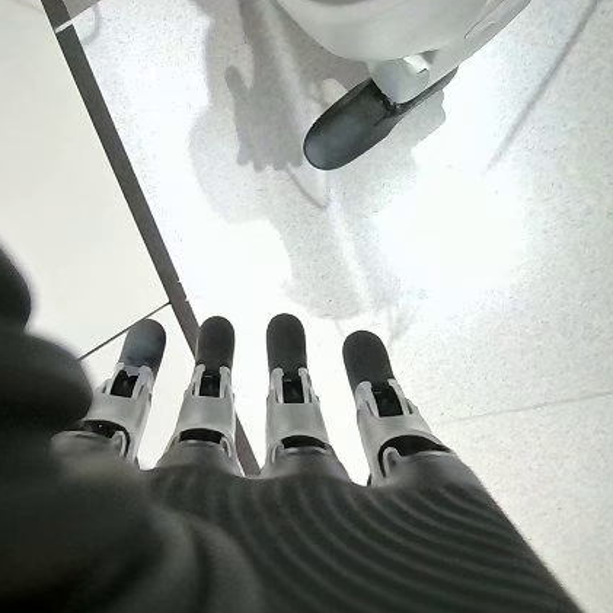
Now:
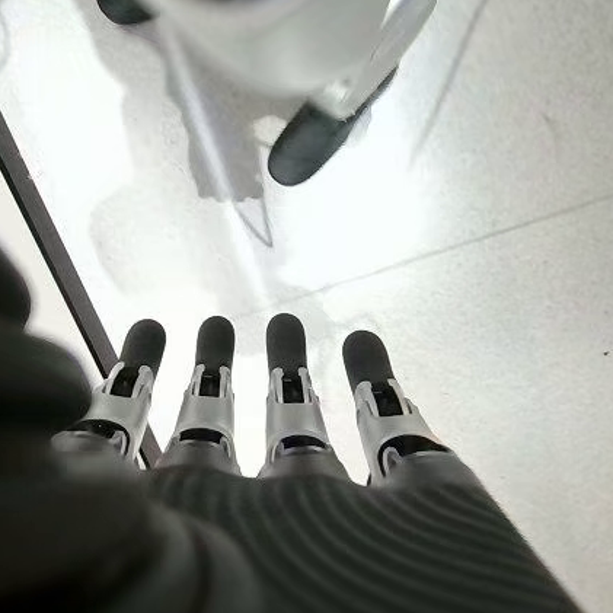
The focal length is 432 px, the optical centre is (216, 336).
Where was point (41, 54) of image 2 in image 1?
[199, 193]
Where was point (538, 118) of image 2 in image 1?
out of view
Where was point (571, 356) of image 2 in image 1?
out of view
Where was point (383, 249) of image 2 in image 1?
[543, 385]
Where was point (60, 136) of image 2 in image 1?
[212, 263]
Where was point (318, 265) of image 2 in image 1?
[468, 394]
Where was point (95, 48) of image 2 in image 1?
[250, 189]
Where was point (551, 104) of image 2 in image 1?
out of view
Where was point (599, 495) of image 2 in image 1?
out of view
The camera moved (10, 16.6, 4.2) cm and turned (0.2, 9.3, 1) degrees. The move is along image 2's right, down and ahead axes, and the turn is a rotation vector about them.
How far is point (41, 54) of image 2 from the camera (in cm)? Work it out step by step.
Match in image 1: (199, 193)
Lens distortion: small
Without the rotation = (199, 193) rotated by (-0.2, -9.3, -1) degrees = (125, 193)
Shift in y = 193 - 54 = 139 px
Pixels from centre = 193 - 336 = -143 px
Depth = (focal length * move down - pixels from centre * move ahead) / shift = (432 * 16.6 - (-143) * 4.2) / 139 = (7171.2 - (-600.6)) / 139 = 7771.8 / 139 = 55.9 cm
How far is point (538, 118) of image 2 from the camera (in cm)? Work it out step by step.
Match in image 1: out of view, so can't triangulate
Estimated depth: about 46.9 cm
